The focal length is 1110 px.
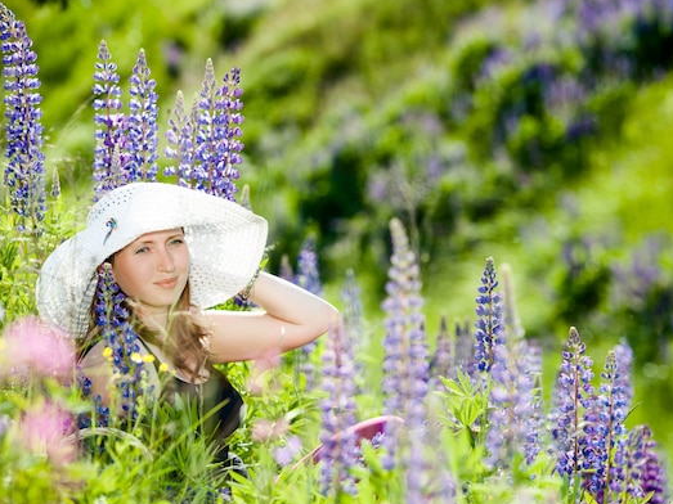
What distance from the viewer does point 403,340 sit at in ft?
8.87

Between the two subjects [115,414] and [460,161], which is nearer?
[115,414]

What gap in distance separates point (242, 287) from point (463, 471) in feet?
5.02

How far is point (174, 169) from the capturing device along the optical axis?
459 centimetres

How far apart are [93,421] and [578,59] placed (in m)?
7.98

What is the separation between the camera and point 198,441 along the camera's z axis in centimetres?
368

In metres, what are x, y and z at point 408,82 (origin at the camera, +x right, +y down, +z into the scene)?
(0.73, -1.72, 11.27)

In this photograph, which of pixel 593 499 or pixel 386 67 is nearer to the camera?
pixel 593 499

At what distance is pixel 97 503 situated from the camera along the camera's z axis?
9.72ft

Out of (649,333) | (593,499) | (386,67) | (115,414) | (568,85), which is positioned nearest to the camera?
(115,414)

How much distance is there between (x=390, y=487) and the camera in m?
2.99

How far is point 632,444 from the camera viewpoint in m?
4.32

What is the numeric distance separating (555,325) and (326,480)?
5.14m

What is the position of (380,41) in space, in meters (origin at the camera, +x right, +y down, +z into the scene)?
(0.49, -2.33, 12.32)

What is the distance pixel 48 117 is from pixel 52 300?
27.0 ft

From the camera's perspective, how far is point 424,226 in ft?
29.6

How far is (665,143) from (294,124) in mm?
4252

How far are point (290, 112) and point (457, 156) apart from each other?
9.06 feet

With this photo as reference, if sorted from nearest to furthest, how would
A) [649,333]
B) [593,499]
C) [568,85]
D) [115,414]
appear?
[115,414]
[593,499]
[649,333]
[568,85]

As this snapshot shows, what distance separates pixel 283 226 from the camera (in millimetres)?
9939

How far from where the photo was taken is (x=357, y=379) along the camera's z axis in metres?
5.74

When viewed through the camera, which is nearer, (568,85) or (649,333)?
(649,333)

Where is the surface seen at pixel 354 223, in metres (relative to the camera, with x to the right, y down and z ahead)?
(0.16, -0.25, 9.70)
